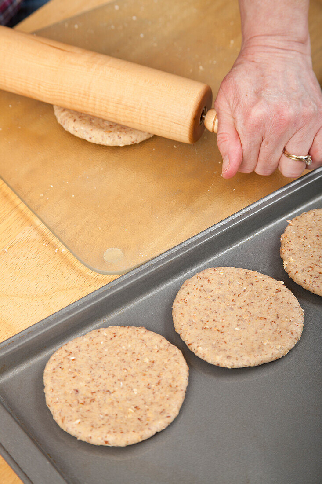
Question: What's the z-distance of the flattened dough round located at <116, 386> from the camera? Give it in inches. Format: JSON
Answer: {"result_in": 20.2}

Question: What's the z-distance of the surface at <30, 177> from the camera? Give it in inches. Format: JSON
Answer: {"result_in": 26.3}

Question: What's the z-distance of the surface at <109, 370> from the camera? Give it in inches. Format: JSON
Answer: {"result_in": 20.5}

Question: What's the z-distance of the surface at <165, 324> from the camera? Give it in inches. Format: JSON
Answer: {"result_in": 21.9}

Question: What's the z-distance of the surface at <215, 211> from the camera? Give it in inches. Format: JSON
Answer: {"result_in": 25.3}

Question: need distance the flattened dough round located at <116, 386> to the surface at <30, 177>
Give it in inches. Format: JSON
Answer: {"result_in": 9.8}

